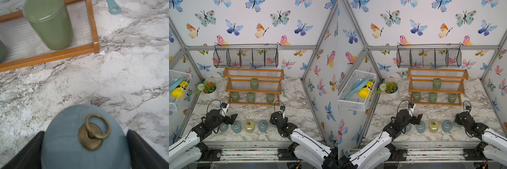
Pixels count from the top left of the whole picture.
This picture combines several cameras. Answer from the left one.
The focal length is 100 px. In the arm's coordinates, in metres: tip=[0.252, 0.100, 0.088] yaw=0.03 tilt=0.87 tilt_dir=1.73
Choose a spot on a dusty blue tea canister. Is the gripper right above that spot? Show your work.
Dusty blue tea canister: at (69, 145)
Going straight down, the gripper lands at: (84, 137)
Error right in the picture ≈ -0.007 m
Error up in the picture ≈ -0.003 m
Picture right, in the arm's axes = (cos(yaw), sin(yaw)) = (cos(0.03), sin(0.03)) = (1.000, 0.030)
Picture up, in the arm's axes = (-sin(yaw), cos(yaw)) = (-0.030, 1.000)
Move = error right * picture right + error up * picture up = -0.007 * (1.000, 0.030) + (-0.003) * (-0.030, 1.000) = (-0.007, -0.003) m
New position = tip + move = (0.252, 0.100) + (-0.007, -0.003) = (0.245, 0.097) m
Length of the move = sqrt((-0.007)^2 + (-0.003)^2) = 0.008 m
Lined up (within 0.02 m)? 0.008 < 0.02, so yes
